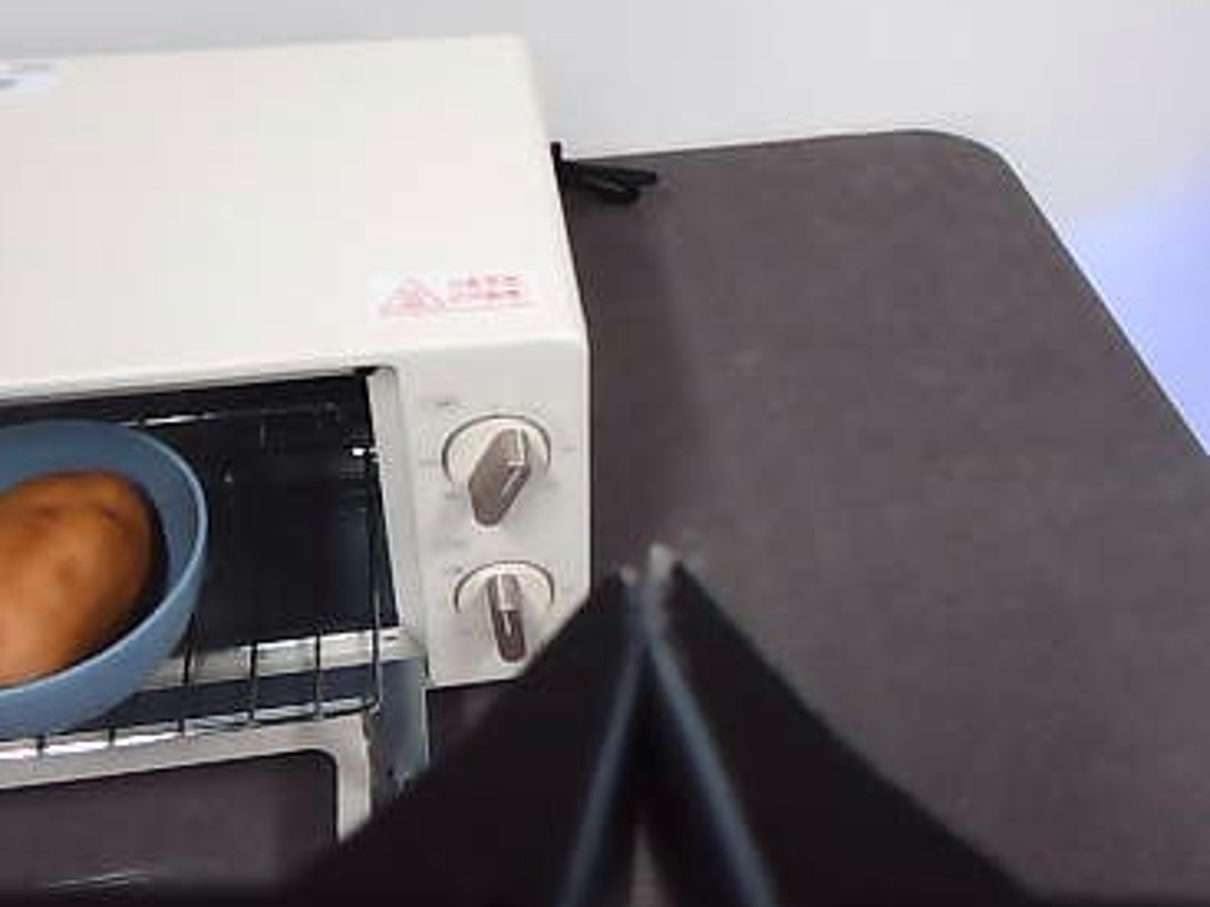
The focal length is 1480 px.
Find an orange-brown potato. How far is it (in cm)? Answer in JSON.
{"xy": [31, 575], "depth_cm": 49.8}
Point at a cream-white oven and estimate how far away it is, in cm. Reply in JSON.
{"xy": [74, 239], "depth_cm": 51.4}
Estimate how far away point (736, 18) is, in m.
0.90
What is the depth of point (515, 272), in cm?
51.1
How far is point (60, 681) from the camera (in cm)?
47.8
